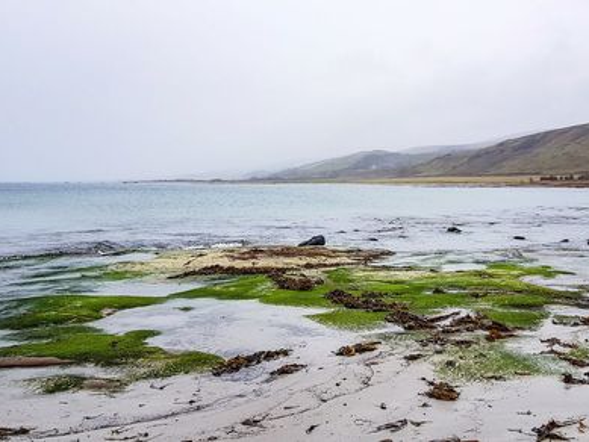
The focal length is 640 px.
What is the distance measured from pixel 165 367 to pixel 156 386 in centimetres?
124

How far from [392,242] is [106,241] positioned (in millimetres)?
21331

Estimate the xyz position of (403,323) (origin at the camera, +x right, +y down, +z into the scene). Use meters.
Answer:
(2.97, 2.78, 17.25)

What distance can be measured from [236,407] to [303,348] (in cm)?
409

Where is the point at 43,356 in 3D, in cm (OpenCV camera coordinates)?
(-582, 316, 1556)

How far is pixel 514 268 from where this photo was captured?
1107 inches

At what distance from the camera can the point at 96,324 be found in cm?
1925

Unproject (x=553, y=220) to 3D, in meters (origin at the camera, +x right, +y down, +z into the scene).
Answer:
(25.11, -0.07, 60.23)

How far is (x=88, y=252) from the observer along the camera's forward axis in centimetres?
4189

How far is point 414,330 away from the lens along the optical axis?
16.5 m

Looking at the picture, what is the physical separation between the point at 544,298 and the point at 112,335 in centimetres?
1298

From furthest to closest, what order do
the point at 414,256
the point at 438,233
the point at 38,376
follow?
the point at 438,233
the point at 414,256
the point at 38,376

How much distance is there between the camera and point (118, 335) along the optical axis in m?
17.4

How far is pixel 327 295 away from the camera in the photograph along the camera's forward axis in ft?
71.6

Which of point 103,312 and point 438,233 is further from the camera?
point 438,233

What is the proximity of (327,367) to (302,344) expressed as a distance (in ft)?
7.25

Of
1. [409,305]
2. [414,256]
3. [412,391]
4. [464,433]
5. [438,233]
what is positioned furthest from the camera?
[438,233]

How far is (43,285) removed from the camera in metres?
28.0

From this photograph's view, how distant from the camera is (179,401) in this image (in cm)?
1210

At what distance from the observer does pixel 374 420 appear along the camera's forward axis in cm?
1056

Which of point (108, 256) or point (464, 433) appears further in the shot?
point (108, 256)

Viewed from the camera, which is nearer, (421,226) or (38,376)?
(38,376)

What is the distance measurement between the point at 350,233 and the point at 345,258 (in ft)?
59.4
